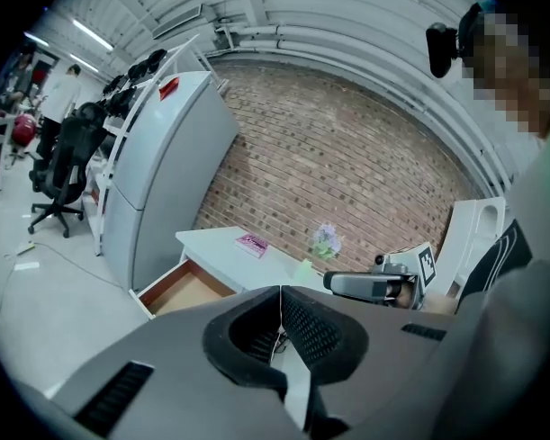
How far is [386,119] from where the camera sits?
2.993 feet

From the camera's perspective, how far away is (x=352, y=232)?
0.992m

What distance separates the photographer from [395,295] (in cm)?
13.3

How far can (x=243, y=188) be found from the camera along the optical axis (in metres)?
1.131

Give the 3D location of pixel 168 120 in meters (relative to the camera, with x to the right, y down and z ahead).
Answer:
(-0.572, -0.534, 0.527)

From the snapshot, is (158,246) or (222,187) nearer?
(158,246)

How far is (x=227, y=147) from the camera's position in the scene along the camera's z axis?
3.464 ft

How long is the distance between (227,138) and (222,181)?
14.70 inches

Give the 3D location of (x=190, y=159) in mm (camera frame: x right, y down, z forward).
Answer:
(-563, -400, 785)

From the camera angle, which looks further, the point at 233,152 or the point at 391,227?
the point at 233,152

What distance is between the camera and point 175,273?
54.2 centimetres

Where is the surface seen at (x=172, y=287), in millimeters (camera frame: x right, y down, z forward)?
(-507, 330, 541)

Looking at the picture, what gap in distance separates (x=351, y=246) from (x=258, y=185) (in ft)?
2.990

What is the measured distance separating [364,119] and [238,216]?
1467 millimetres

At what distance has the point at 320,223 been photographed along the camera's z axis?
1.034m

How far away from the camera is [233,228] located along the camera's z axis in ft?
3.404

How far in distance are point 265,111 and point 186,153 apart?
0.861 metres

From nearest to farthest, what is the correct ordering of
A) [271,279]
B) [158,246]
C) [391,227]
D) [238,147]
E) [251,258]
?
[271,279] < [251,258] < [158,246] < [391,227] < [238,147]

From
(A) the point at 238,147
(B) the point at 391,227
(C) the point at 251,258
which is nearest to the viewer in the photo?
(C) the point at 251,258

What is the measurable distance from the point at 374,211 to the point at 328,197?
0.410 metres

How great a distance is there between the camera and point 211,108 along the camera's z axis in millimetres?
684

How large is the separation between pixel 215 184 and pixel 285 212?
0.690 metres

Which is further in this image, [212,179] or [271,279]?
[212,179]
